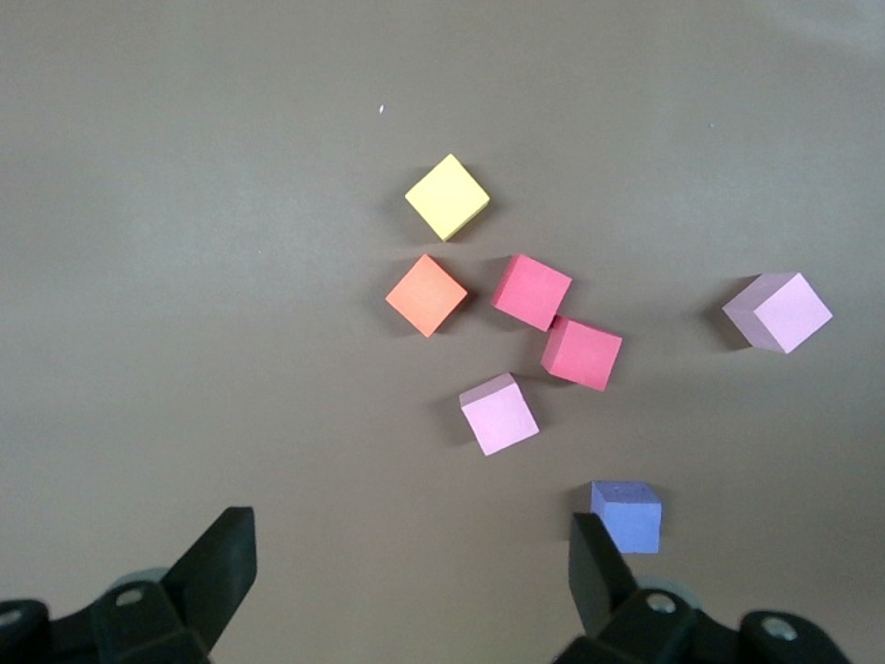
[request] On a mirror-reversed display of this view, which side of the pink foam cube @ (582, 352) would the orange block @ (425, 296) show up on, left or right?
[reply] Right
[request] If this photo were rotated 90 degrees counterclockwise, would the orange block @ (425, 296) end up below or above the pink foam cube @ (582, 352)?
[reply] Below
